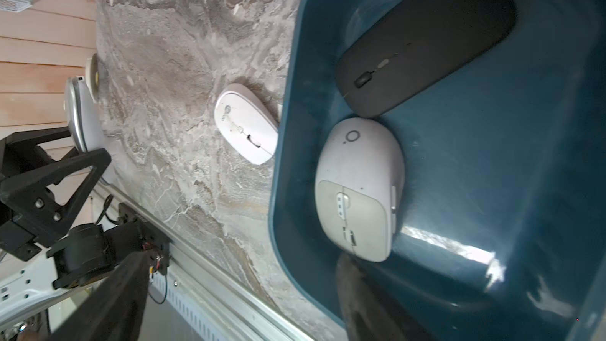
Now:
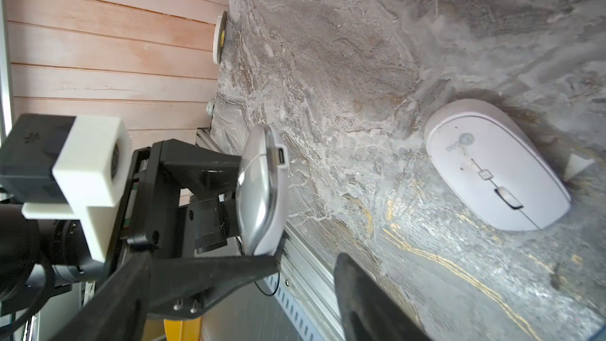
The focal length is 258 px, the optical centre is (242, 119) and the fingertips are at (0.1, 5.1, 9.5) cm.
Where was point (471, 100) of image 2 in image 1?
[233, 84]
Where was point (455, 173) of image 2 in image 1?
[229, 135]
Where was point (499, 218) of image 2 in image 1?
[256, 157]
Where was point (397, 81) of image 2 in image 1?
[204, 83]
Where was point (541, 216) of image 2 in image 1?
[269, 146]
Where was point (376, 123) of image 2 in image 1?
[200, 118]
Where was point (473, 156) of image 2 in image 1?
[232, 119]
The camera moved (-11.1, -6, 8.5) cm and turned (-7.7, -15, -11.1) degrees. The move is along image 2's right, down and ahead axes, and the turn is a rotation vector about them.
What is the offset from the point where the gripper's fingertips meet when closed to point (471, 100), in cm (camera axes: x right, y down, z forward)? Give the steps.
Match in image 1: (233, 84)
Lens distortion: small
Corrected for the turn = (233, 84) rotated by (7.7, 15, 11.1) degrees = (313, 52)
Parallax in x = 313 - 471 = -158 px
Pixels from centre = 313 - 242 = 71 px
Depth = (focal length · move right - pixels from centre · move ahead) / parallax = (258 · (-11.1) - 71 · 8.5) / (-158) = (-2863.8 - 603.5) / (-158) = -3467.3 / (-158) = 21.9 cm
Right of the camera ≈ 19.6 cm
Down from the camera ≈ -1.5 cm
Offset = (right, down, depth) - fingertips = (19.6, -1.5, 21.9) - (0.1, 5.1, 9.5) = (19.5, -6.6, 12.4) cm
If I closed now, would that point be between the fingertips? no
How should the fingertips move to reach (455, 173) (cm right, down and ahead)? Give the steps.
Match in image 1: (229, 135)
Lens distortion: small
Corrected for the turn = (229, 135) rotated by (7.7, 15, 11.1) degrees = (298, 104)
Parallax in x = 298 - 455 = -157 px
Pixels from centre = 298 - 242 = 56 px
Depth = (focal length · move right - pixels from centre · move ahead) / parallax = (258 · (-11.1) - 56 · 8.5) / (-157) = (-2863.8 - 476) / (-157) = -3339.8 / (-157) = 21.3 cm
Right of the camera ≈ 17.7 cm
Down from the camera ≈ 4.2 cm
Offset = (right, down, depth) - fingertips = (17.7, 4.2, 21.3) - (0.1, 5.1, 9.5) = (17.6, -0.9, 11.8) cm
If I closed now, would that point be between the fingertips? no
